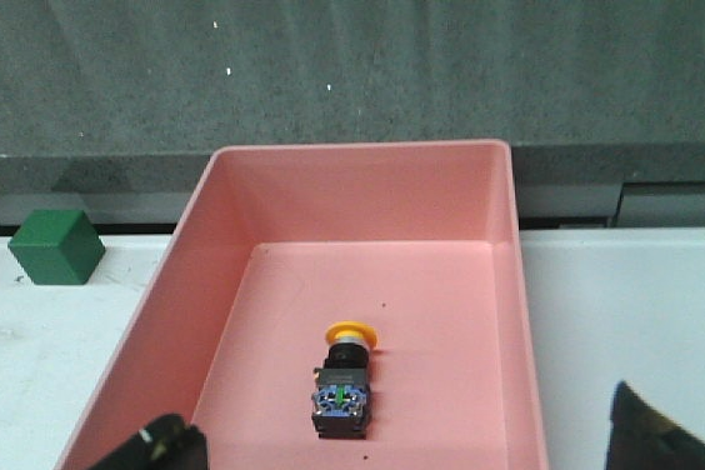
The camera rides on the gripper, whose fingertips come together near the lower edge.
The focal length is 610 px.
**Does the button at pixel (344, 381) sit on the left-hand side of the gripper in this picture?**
yes

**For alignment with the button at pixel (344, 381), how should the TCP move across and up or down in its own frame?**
left: 3.5 cm / down: 13.3 cm

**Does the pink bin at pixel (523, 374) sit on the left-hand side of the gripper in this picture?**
no

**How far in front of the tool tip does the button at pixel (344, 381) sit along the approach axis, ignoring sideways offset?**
26.3 cm

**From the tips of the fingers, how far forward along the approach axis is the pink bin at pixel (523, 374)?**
19.9 cm

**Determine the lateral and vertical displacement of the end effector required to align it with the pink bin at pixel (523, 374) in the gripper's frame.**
right: 6.8 cm / down: 9.2 cm

